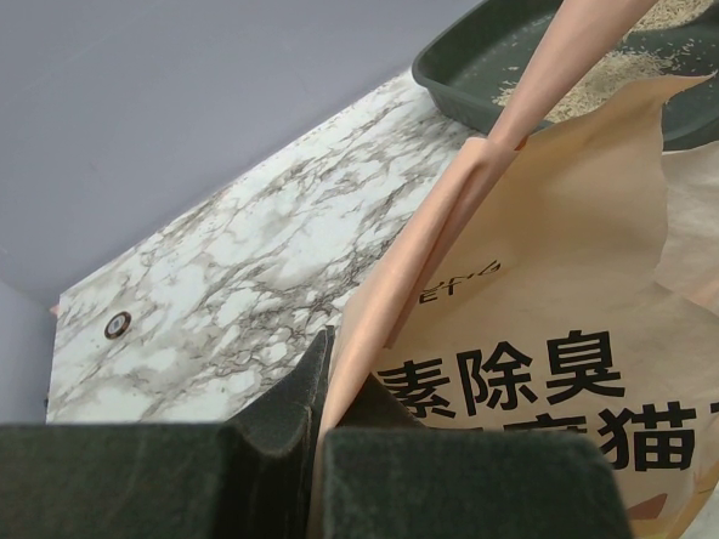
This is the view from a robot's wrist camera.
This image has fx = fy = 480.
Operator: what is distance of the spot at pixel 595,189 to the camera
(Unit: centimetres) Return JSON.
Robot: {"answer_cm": 13.1}
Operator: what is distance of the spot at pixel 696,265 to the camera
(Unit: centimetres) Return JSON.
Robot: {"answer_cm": 15.4}
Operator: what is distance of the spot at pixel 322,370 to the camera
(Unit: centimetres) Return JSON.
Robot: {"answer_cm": 10.8}
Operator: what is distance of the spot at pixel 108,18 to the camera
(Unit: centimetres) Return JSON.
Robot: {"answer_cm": 55.9}
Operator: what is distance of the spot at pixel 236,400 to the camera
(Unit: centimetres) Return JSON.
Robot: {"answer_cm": 45.5}
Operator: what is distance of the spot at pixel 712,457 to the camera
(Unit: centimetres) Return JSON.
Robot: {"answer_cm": 16.7}
